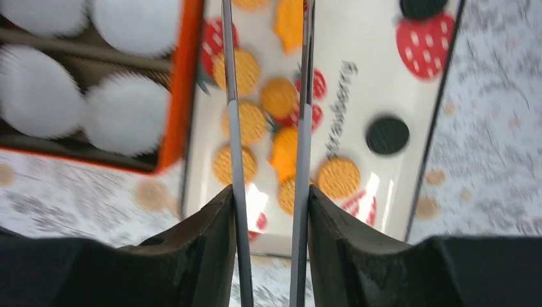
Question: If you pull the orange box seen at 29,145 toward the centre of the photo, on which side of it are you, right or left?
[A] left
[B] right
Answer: [B] right

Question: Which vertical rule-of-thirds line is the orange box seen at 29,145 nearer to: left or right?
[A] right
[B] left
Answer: [B] left

